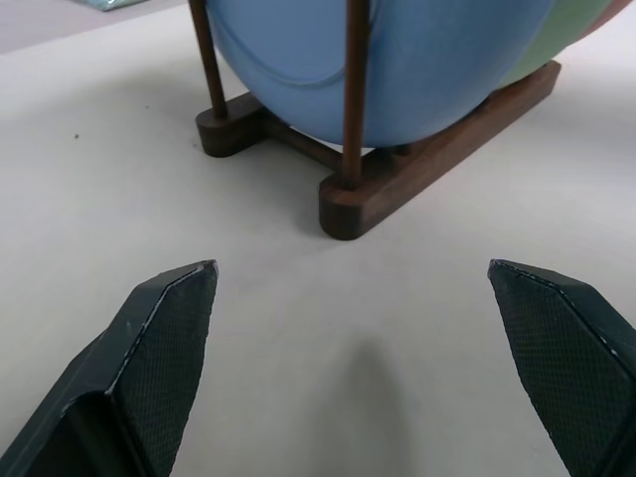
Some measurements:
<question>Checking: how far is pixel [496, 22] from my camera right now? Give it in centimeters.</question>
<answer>11 cm</answer>
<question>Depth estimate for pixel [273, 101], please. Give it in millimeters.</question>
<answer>174 mm</answer>
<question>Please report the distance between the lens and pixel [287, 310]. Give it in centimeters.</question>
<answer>14 cm</answer>
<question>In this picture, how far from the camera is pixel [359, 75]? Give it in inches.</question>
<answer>5 in</answer>
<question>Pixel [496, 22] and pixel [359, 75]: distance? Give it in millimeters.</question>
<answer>42 mm</answer>
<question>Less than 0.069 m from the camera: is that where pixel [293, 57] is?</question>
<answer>no</answer>
